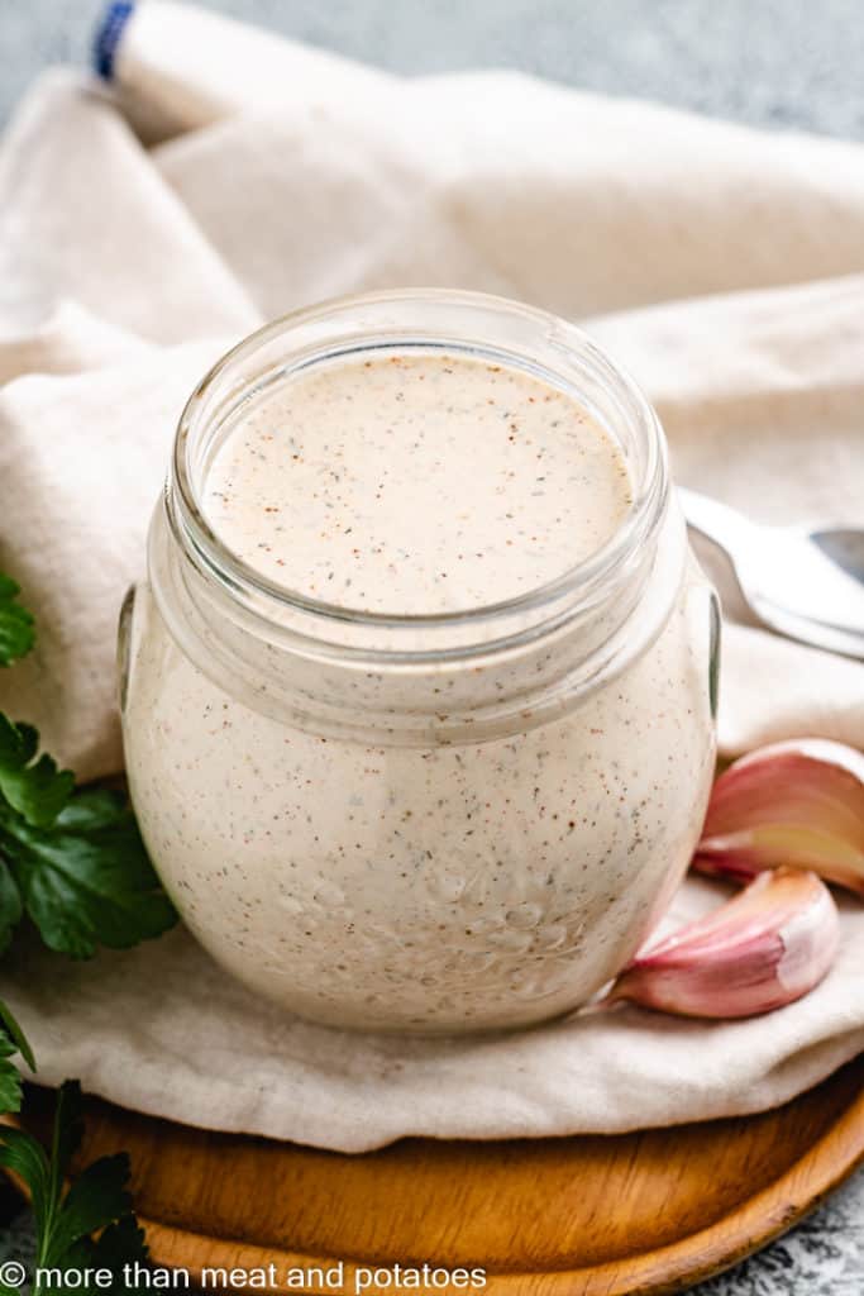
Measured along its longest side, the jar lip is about seven centimetres.
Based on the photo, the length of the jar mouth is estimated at seven centimetres.
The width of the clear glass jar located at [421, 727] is eight centimetres.
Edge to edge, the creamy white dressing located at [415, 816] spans eight centimetres.
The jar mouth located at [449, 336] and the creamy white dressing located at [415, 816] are eight centimetres apart.
